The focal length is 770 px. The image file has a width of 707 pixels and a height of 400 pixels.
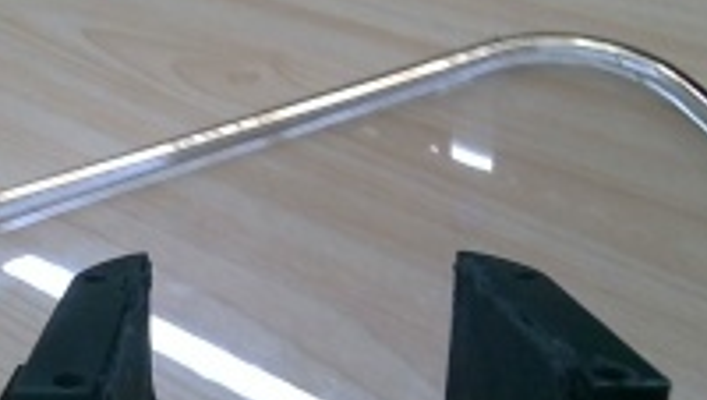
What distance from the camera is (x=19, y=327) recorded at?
170 mm

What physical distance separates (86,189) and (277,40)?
3.17 inches

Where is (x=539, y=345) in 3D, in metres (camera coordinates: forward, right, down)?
(0.080, 0.018, 0.015)

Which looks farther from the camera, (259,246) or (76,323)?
(259,246)

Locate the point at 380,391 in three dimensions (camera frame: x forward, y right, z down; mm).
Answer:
(162, 5, 40)

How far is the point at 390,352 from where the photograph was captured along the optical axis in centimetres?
16.9

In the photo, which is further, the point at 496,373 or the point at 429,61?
the point at 429,61

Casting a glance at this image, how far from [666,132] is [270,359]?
123 millimetres

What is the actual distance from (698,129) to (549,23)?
5.7cm

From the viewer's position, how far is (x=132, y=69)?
0.777 feet

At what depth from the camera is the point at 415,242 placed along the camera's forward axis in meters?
0.190

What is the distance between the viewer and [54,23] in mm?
254

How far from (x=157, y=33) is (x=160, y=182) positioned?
6.9 centimetres

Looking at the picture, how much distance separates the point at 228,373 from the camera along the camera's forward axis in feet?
0.537

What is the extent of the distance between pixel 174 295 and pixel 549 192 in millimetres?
97

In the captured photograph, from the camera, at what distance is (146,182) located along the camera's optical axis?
0.203 m

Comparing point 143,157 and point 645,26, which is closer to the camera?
point 143,157

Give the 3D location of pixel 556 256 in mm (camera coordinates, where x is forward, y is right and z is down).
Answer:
(188, 47, 14)

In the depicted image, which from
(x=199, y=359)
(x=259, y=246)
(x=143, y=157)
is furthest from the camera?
(x=143, y=157)

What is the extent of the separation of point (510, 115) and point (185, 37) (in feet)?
0.341

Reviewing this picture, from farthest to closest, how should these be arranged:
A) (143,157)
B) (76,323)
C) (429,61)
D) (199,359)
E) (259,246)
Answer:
(429,61)
(143,157)
(259,246)
(199,359)
(76,323)

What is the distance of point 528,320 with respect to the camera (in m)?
0.085

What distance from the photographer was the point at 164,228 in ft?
0.629
